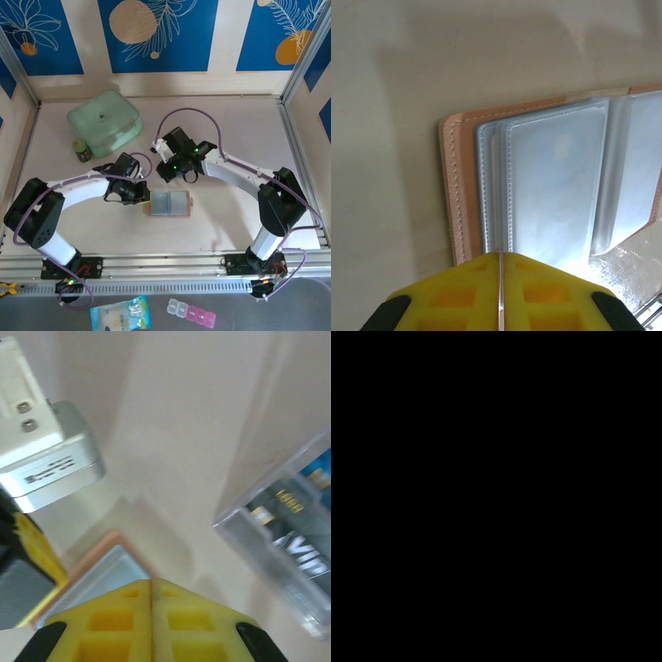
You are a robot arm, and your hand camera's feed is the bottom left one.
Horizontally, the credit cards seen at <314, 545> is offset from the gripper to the right.
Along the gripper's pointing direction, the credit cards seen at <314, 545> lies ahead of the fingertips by 6 centimeters.
